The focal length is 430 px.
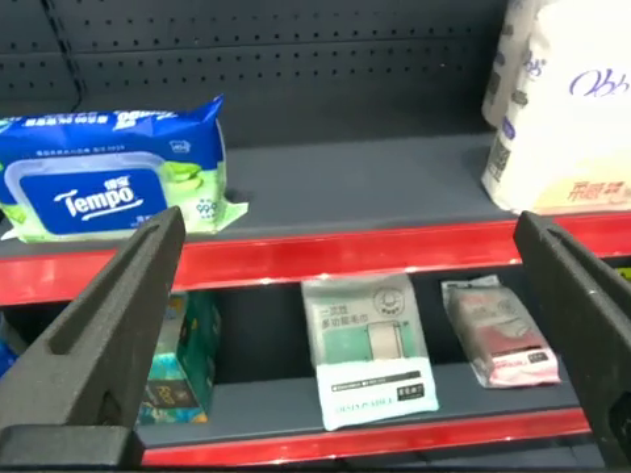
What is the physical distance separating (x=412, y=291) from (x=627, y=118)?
1.355 ft

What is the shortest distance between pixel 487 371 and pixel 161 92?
620 millimetres

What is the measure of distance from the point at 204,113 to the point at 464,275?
0.632 metres

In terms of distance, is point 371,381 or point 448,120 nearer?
point 448,120

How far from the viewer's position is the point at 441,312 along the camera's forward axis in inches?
30.48

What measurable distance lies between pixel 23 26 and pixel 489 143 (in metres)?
0.549

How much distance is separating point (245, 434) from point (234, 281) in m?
0.348

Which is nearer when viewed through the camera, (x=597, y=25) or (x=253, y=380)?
(x=597, y=25)

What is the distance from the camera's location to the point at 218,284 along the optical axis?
36.6 cm

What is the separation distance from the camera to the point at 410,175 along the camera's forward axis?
16.53 inches

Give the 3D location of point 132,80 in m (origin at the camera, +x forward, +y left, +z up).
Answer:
(0.559, 0.232, 0.198)

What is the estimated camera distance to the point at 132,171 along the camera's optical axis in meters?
0.310

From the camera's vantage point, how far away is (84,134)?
0.294 meters

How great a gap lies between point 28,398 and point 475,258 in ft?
1.179

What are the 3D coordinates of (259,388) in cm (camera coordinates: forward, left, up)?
(67.5, 8.5, -23.7)

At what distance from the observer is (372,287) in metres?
0.684

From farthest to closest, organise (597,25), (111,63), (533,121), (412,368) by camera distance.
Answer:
(412,368), (111,63), (533,121), (597,25)

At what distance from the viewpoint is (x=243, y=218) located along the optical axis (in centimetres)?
37.4

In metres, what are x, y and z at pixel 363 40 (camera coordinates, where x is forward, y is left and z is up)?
(0.544, -0.061, 0.244)

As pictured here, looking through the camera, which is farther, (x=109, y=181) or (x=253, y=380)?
(x=253, y=380)

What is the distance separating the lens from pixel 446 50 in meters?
0.554

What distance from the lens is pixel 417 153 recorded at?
1.482 feet

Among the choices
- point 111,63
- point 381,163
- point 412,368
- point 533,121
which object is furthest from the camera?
point 412,368
